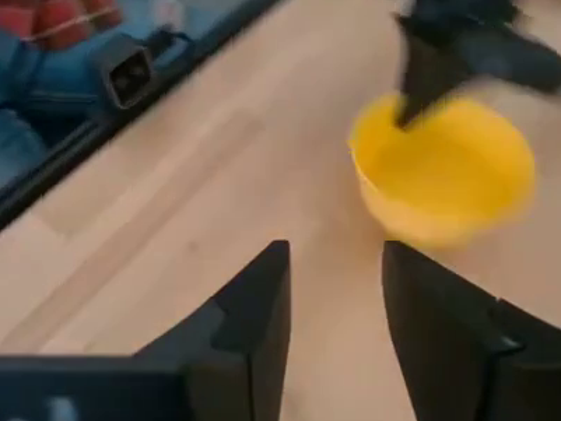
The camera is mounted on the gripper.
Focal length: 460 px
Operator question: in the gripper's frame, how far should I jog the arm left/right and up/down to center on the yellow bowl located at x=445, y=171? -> Move the gripper 4.7 inches right and 2.4 inches down.
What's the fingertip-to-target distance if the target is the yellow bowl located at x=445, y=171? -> Looks like 11.6 inches.
